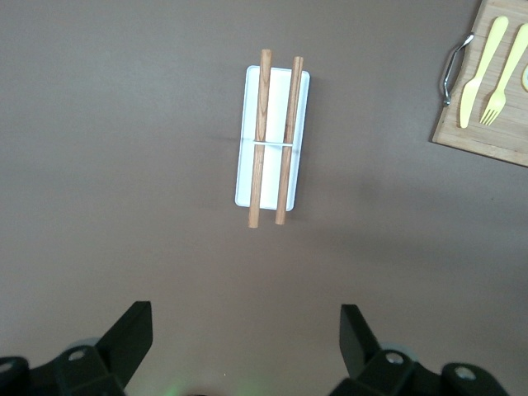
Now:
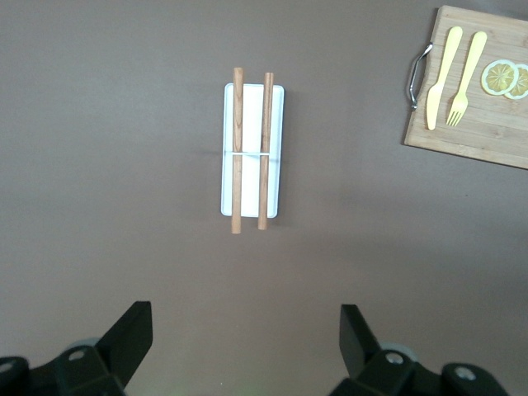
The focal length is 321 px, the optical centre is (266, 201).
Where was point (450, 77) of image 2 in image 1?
[489, 73]
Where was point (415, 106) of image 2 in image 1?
[448, 101]
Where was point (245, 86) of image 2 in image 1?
[272, 70]
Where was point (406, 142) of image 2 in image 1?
[434, 139]
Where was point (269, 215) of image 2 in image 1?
[287, 209]
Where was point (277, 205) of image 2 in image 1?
[294, 198]
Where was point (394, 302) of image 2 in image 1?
[407, 303]
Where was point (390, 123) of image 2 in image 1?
[419, 118]
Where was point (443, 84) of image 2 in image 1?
[481, 79]
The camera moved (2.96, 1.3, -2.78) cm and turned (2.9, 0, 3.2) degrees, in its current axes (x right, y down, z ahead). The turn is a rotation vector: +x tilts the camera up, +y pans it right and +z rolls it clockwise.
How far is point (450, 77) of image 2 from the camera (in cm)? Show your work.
Same point in image 1: (489, 73)
Lens distortion: small
Corrected for the turn = (489, 73) rotated by (-2.9, 0, -3.2) degrees = (478, 80)
Parallax in x = 478 - 450 = 28 px
Pixels from centre = 478 - 266 = 212 px
Depth = (focal length · move right - pixels from centre · move ahead) / parallax = (321 · 2.96 - 212 · (-2.78)) / 28 = (950.16 - (-589.36)) / 28 = 1539.52 / 28 = 55.0 cm
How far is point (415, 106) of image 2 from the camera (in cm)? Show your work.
Same point in image 1: (448, 101)
Lens distortion: small
Corrected for the turn = (448, 101) rotated by (-2.9, 0, -3.2) degrees = (440, 109)
Parallax in x = 440 - 415 = 25 px
Pixels from centre = 440 - 266 = 174 px
Depth = (focal length · move right - pixels from centre · move ahead) / parallax = (321 · 2.96 - 174 · (-2.78)) / 25 = (950.16 - (-483.72)) / 25 = 1433.88 / 25 = 57.4 cm
